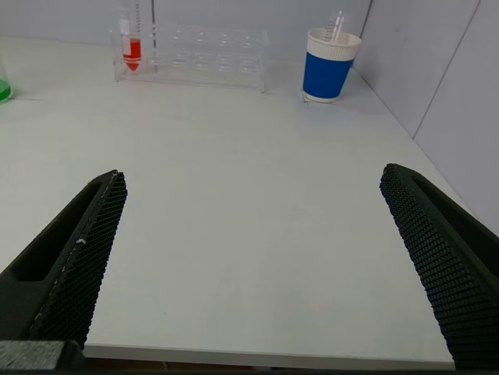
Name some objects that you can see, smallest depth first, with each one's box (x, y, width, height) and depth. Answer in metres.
blue paper cup: [302, 28, 59, 75], 0.479 m
tube with red liquid: [120, 0, 21, 71], 0.497 m
clear plastic tube: [324, 11, 20, 32], 0.516 m
clear test tube rack: [111, 23, 157, 69], 0.545 m

